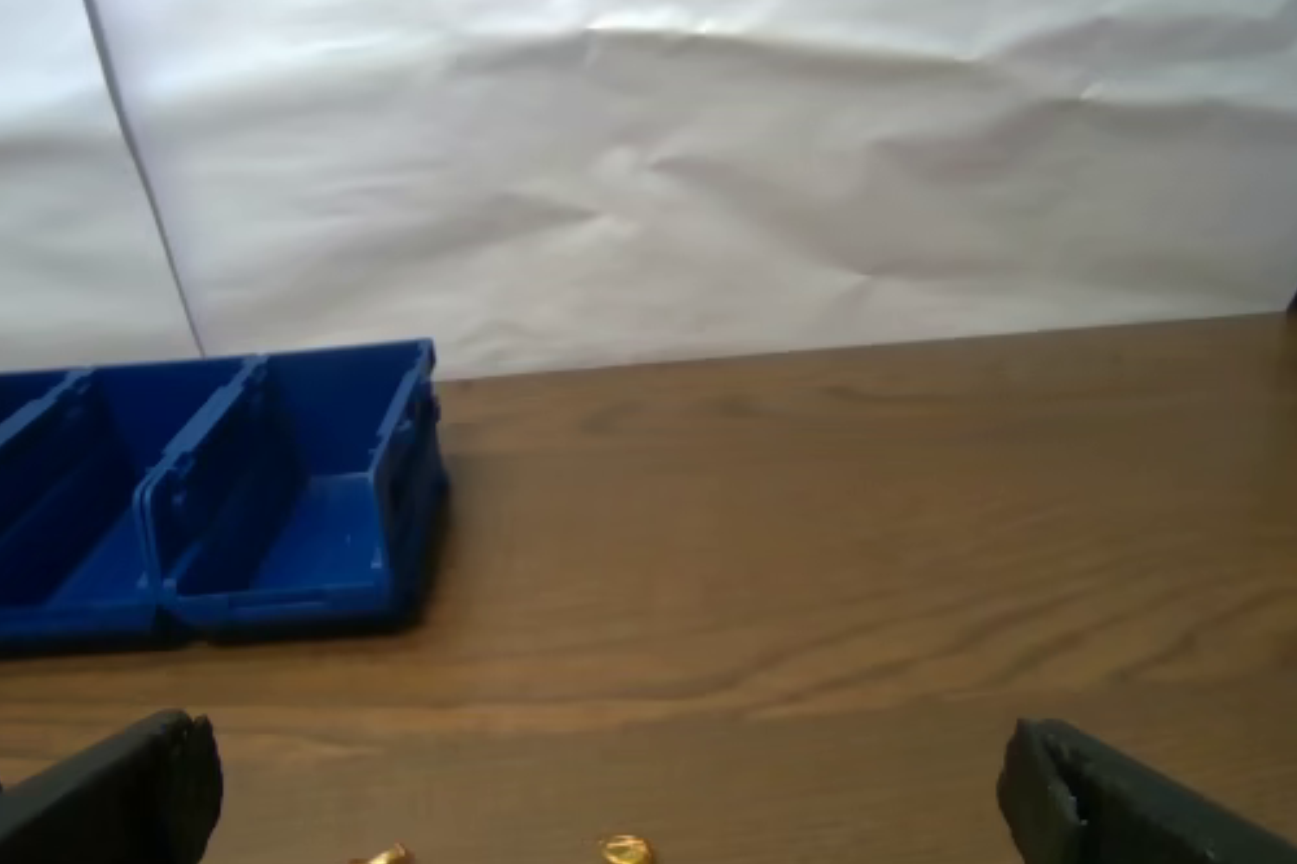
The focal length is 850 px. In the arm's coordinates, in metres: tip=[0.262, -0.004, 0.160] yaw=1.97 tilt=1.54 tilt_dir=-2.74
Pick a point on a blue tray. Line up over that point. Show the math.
Blue tray: at (286, 507)
Where the gripper would land: below the picture
Offset right in the picture ≈ -0.200 m
Offset up in the picture ≈ 0.318 m
Picture right, in the arm's axes = (cos(yaw), sin(yaw)) = (cos(1.97), sin(1.97)) = (-0.389, 0.921)
Picture up, in the arm's axes = (-sin(yaw), cos(yaw)) = (-0.921, -0.389)
Move = offset right × picture right + offset up × picture up = -0.200 × (-0.389, 0.921) + 0.318 × (-0.921, -0.389) = (-0.215, -0.308) m
New position = tip + move = (0.262, -0.004) + (-0.215, -0.308) = (0.047, -0.312) m
Distance to move = √((-0.215)² + (-0.308)²) = 0.376 m
Lined up before the move (within 0.02 m)? 0.376 ≥ 0.02, so no
